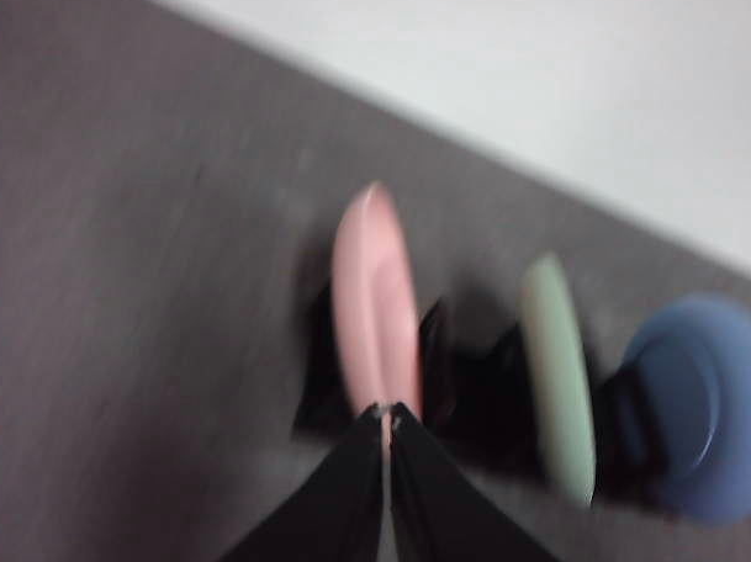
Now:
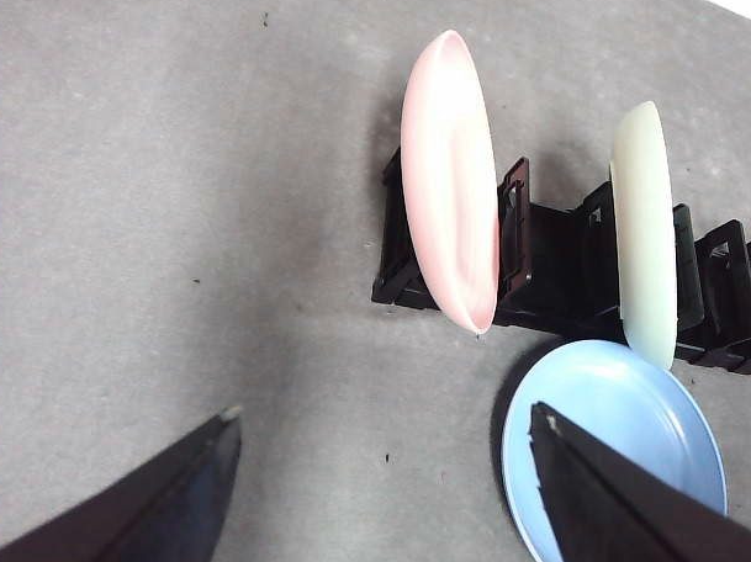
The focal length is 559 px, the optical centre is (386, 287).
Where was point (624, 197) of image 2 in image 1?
[531, 332]
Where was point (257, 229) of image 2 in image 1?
[173, 361]
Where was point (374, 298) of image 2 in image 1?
[294, 433]
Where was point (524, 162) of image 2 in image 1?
[442, 304]
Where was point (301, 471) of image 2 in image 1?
out of view
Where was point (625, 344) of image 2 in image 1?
[544, 483]
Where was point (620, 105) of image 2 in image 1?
[519, 266]
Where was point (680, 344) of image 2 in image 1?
[598, 479]
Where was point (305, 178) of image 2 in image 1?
[228, 313]
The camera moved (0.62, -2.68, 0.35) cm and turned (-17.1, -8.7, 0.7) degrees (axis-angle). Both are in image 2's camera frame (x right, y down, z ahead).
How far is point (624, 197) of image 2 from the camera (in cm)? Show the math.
Match in image 1: (531, 332)
Lens distortion: small
With the camera's turn undone = (531, 332) rotated by (17.1, 8.7, -0.7) degrees = (631, 158)
Shift in y = 158 − 197 = -39 px
Pixels from centre = 158 − 287 = -129 px
Depth = (focal length × move down − pixels from centre × move ahead) ÷ shift = (559 × (-2.68) − (-129) × 0.35) ÷ (-39) = (-1498.12 − (-45.15)) ÷ (-39) = -1452.97 ÷ (-39) = 37.3 cm
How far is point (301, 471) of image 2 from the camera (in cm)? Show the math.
Match in image 1: out of view, so can't triangulate
Depth by eye ≈ 37.0 cm
